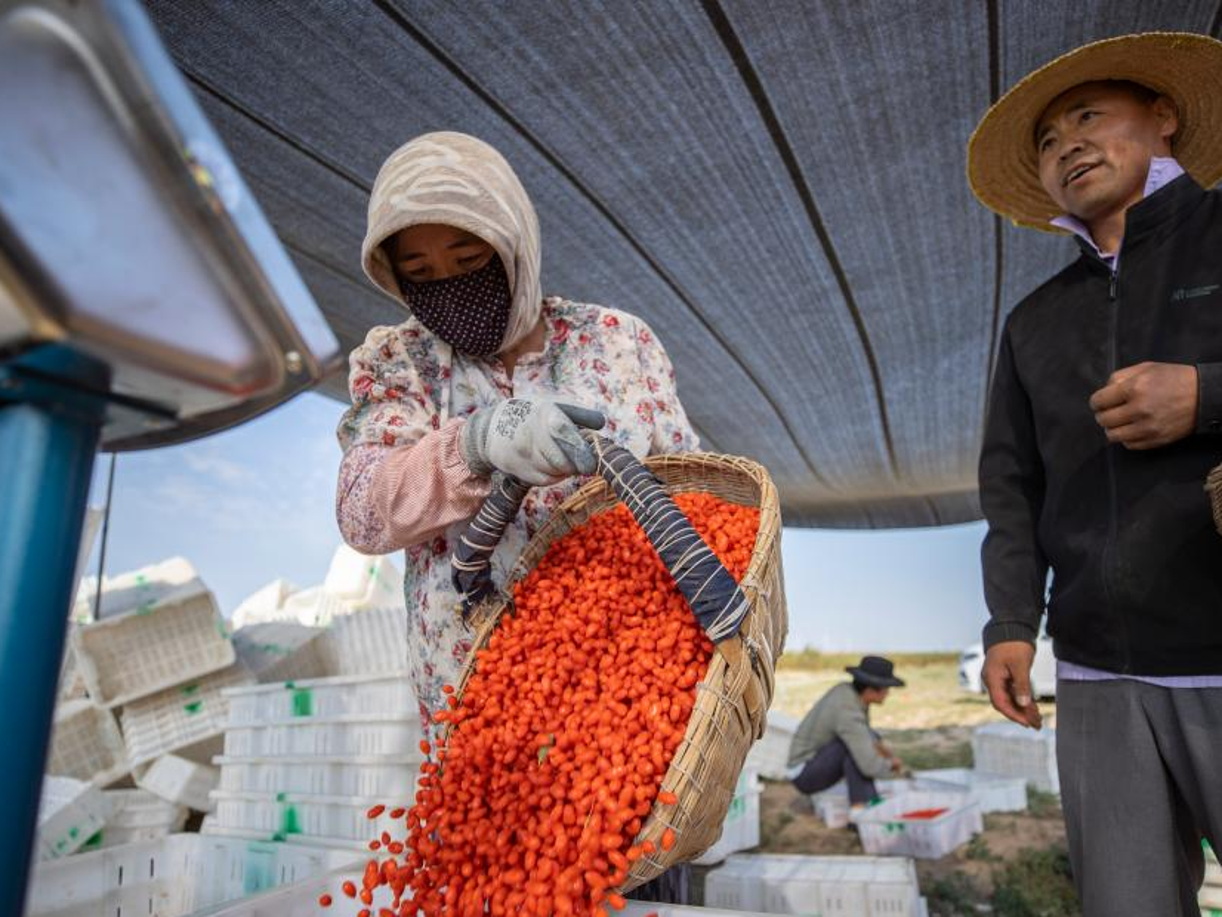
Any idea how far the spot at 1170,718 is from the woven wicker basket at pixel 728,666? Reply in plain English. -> Estimated: 19.2 inches.
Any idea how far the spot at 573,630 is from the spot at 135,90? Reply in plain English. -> Estimated: 24.2 inches.
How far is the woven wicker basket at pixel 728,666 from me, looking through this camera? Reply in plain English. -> I'd estimate 31.5 inches.
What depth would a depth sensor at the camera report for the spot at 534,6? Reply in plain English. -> About 46.5 inches.
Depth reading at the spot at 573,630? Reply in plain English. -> It's roughly 35.2 inches from the lens.
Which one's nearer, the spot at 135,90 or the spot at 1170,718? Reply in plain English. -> The spot at 135,90 sits closer.
